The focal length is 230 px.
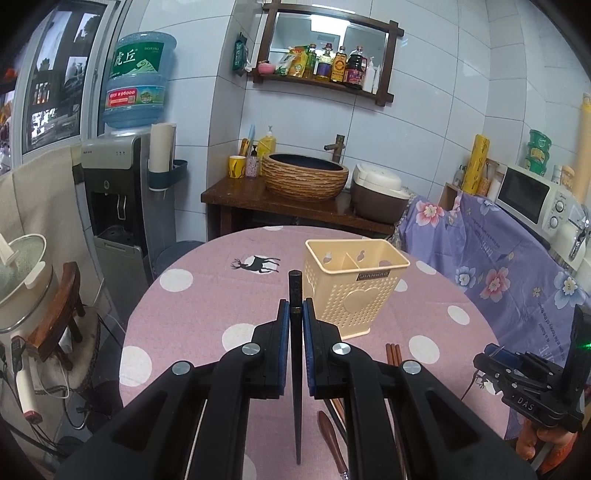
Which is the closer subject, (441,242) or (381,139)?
(441,242)

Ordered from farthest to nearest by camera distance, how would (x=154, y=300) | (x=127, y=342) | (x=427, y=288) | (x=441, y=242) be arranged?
1. (x=441, y=242)
2. (x=427, y=288)
3. (x=154, y=300)
4. (x=127, y=342)

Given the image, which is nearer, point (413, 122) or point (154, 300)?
point (154, 300)

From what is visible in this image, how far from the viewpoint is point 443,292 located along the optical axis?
508mm

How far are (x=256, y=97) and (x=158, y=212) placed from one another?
786 mm

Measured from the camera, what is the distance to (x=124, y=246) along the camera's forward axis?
0.709 metres

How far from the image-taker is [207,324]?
13.16 inches

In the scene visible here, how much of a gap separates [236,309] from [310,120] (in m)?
1.070

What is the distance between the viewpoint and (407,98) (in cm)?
95.2

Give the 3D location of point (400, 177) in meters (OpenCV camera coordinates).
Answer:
(0.622, -0.418, 1.199)

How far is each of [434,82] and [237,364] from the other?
1.525m

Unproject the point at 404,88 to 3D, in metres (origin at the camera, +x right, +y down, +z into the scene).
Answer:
(0.604, -0.886, 0.925)

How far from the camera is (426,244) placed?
0.816 m

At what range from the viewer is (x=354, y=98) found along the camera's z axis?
99.6 cm

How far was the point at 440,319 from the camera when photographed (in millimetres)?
417

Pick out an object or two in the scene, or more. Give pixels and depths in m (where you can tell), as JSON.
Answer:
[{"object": "basket basin", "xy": [305, 177], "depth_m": 0.819}, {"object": "cream plastic utensil holder", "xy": [353, 286], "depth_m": 0.277}, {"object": "water dispenser", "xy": [126, 199]}, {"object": "black chopstick", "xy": [296, 369]}]

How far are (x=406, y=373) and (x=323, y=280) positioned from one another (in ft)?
0.656

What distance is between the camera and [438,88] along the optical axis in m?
0.879
